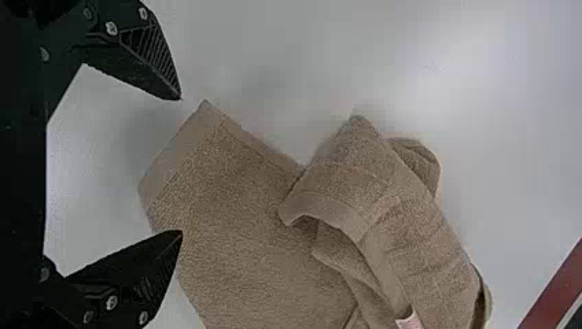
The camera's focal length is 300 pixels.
> Which one is more in the foreground, the spot at (426, 33) or the spot at (516, 215)? Tell me briefly.
The spot at (426, 33) is the nearer one.
> Which one is more in the foreground, the spot at (562, 259) or the spot at (442, 59)? Tell me briefly.
The spot at (442, 59) is the nearer one.
> Measure the spot at (519, 158) to the spot at (475, 228), straight line. (Unit: mm) Tell me briefly.
Roughly 106 millimeters in a straight line.
> The spot at (519, 158) — depth? (Unit: mm) Tell me briefly.
About 377 millimeters.
